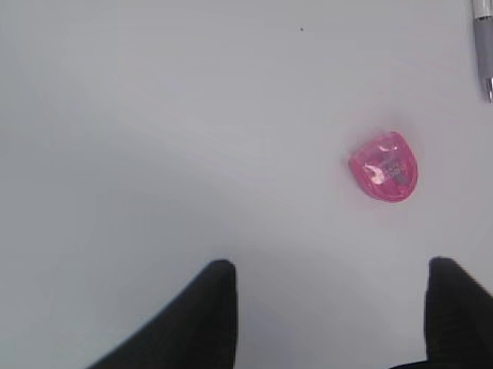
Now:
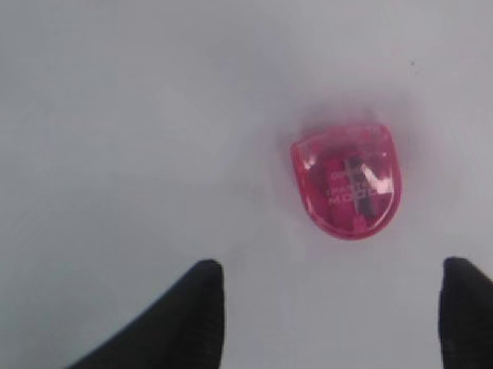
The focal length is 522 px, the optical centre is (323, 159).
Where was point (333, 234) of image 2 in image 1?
[386, 201]
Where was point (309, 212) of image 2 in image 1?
[370, 194]
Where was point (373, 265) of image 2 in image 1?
[412, 219]
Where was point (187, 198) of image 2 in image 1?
[294, 215]
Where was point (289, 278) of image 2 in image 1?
[367, 245]
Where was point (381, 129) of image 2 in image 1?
[391, 133]
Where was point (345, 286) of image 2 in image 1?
[401, 239]
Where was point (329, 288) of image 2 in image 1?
[392, 243]
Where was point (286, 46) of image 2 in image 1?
[323, 107]
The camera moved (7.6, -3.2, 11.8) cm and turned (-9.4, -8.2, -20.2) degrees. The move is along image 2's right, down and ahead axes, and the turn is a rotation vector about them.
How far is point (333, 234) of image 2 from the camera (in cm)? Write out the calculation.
In image 1: (386, 201)
Lens distortion: small
Corrected for the turn = (386, 201) rotated by (9.4, 8.2, 20.2) degrees = (458, 150)
Parallax in x = 458 - 333 = 125 px
Pixels from centre = 458 - 323 = 135 px
Depth = (focal length * move right - pixels from centre * move ahead) / parallax = (522 * 7.6 - 135 * 11.8) / 125 = (3967.2 - 1593) / 125 = 2374.2 / 125 = 19.0 cm
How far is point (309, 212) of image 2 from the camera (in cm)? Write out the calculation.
In image 1: (370, 194)
Lens distortion: small
Corrected for the turn = (370, 194) rotated by (9.4, 8.2, 20.2) degrees = (445, 137)
Parallax in x = 445 - 309 = 136 px
Pixels from centre = 445 - 323 = 122 px
Depth = (focal length * move right - pixels from centre * move ahead) / parallax = (522 * 7.6 - 122 * 11.8) / 136 = (3967.2 - 1439.6) / 136 = 2527.6 / 136 = 18.6 cm
